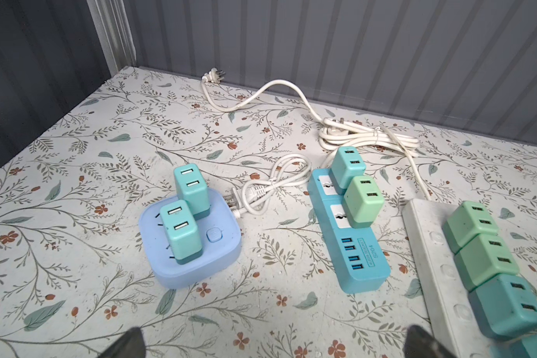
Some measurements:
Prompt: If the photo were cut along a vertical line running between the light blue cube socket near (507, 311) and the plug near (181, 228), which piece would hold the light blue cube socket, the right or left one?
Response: Right.

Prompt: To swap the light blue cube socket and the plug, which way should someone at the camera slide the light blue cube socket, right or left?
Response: Left.

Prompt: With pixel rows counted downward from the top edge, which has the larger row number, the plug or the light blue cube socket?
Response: The light blue cube socket.

